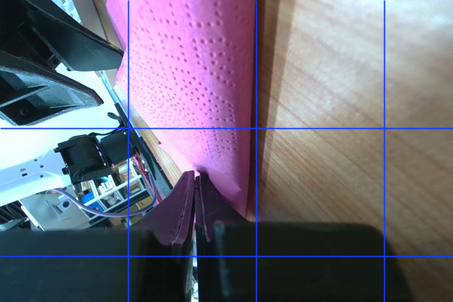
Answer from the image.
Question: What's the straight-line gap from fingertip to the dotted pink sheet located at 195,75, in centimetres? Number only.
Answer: 8.3

